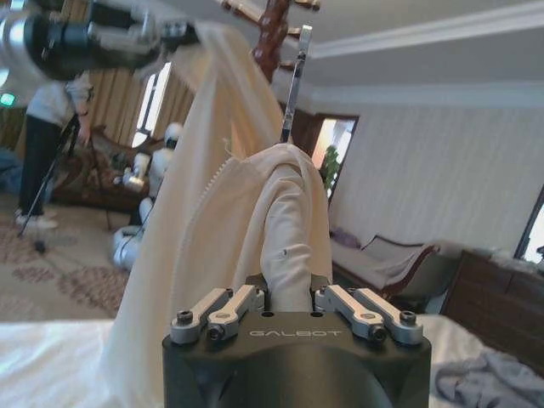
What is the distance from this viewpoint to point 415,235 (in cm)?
369.2

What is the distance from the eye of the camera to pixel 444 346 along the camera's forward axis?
47.93 inches

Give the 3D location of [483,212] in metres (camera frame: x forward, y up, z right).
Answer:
(3.191, -0.052, 2.077)

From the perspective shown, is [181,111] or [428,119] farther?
[181,111]

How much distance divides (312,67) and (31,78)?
451.1 centimetres

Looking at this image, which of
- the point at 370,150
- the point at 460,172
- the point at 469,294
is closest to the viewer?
the point at 469,294

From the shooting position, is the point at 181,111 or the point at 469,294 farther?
the point at 181,111

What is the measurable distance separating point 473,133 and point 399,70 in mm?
1037

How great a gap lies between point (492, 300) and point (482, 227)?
852mm

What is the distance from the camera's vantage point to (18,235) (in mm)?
2372

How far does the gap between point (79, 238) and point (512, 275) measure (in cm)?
338.9

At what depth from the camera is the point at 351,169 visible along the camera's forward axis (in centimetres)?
460.9

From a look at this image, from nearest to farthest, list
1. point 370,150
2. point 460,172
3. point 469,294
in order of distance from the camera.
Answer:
1. point 469,294
2. point 460,172
3. point 370,150

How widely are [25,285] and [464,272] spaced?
3.15 metres

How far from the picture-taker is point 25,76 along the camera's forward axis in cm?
34.3

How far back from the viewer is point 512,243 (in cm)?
294.7

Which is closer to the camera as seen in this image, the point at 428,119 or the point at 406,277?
the point at 406,277

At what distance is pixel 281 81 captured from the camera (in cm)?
496.4

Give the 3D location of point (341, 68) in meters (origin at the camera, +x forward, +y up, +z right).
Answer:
(4.152, 1.734, 0.914)

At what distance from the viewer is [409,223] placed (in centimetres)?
377.6

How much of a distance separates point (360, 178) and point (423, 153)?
88.4cm

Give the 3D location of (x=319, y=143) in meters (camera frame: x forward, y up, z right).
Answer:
(5.365, 1.022, 0.820)

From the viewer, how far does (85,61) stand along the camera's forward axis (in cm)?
33.3
